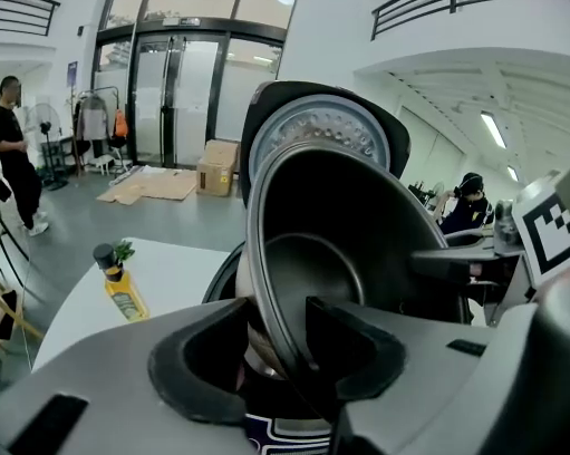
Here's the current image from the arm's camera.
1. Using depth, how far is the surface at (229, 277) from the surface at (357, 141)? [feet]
0.9 ft.
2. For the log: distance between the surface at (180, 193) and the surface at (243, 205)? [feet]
3.1 ft.
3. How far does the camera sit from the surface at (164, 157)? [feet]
8.3 ft.
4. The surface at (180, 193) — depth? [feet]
7.0 ft.
